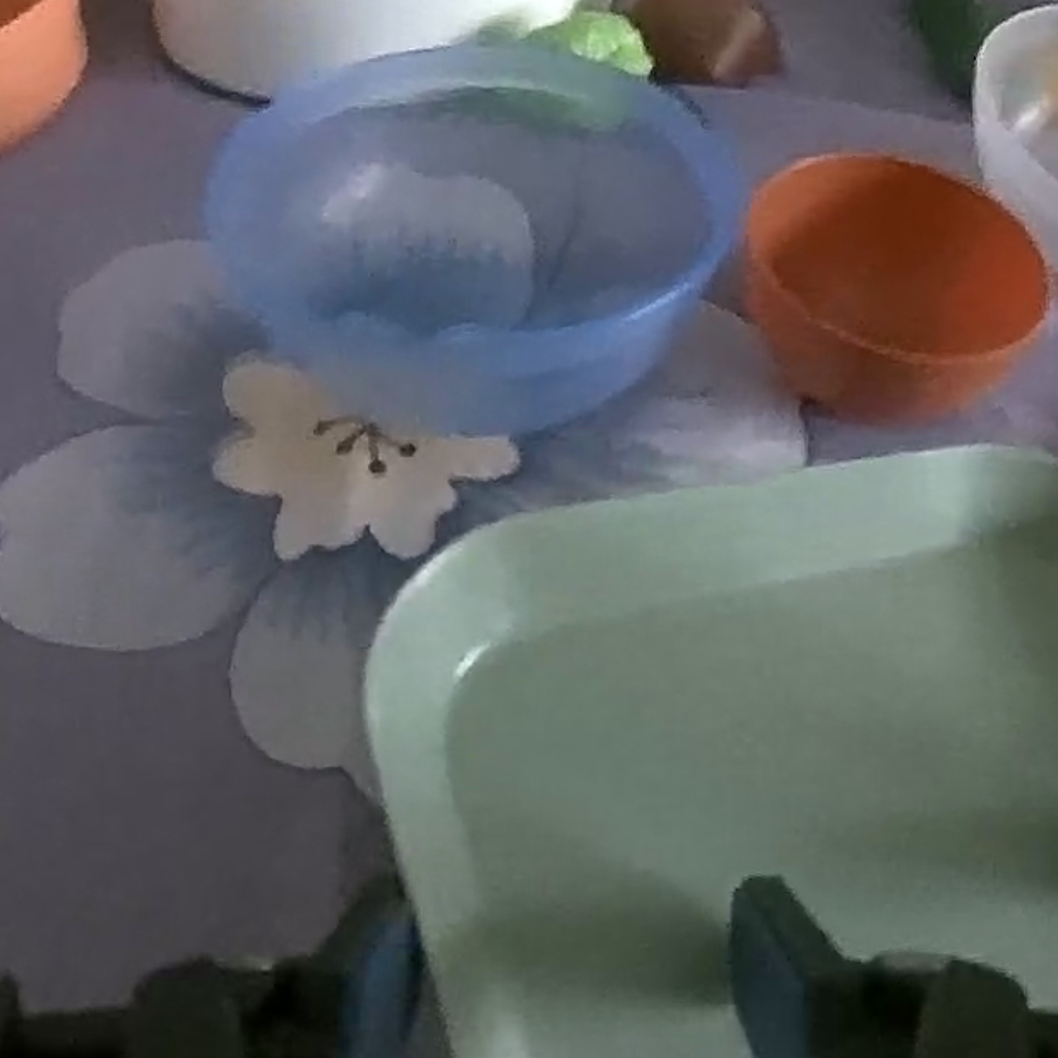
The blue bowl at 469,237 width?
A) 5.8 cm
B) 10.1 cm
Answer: B
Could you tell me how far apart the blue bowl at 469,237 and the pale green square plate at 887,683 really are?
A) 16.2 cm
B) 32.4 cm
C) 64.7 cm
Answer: A
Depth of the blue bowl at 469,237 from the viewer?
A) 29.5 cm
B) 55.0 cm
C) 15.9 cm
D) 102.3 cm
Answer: A
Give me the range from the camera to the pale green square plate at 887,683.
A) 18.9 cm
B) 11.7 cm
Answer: A
